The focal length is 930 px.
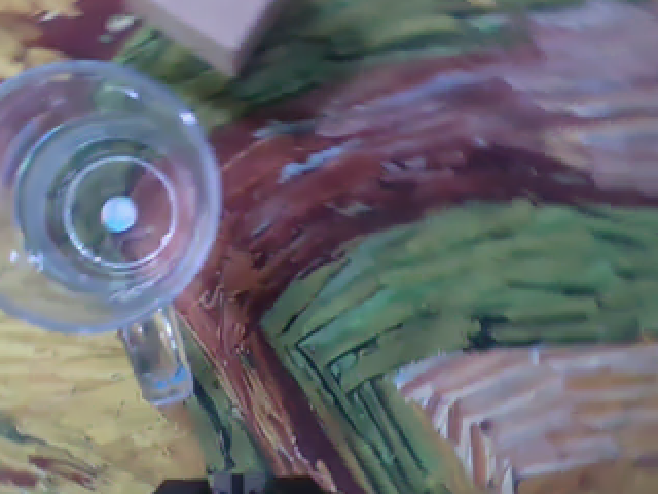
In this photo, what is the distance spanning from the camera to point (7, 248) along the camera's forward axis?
33.7cm

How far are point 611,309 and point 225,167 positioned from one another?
193 mm

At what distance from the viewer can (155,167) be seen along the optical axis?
0.406 meters

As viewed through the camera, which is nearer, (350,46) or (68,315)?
(68,315)

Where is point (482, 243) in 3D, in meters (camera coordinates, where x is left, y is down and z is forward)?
(-0.072, -0.002, 0.443)

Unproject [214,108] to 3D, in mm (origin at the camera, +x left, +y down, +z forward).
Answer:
(53, -65, 429)

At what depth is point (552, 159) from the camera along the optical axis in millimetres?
447

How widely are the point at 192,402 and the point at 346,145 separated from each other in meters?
0.139

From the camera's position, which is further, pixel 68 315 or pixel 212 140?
pixel 212 140

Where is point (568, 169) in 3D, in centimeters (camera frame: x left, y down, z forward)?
(-11.2, -3.6, 44.7)

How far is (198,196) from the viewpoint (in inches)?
12.82

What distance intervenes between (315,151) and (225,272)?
0.071 meters

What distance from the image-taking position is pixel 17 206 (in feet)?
1.180

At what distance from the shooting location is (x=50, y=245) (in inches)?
15.35

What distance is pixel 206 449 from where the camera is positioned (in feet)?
1.407

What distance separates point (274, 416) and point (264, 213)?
0.094m

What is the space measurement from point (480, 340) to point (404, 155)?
0.307 ft

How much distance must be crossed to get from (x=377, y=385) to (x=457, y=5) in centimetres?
18.3

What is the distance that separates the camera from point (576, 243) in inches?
17.61

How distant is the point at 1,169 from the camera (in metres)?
0.335

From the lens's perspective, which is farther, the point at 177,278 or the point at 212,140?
the point at 212,140
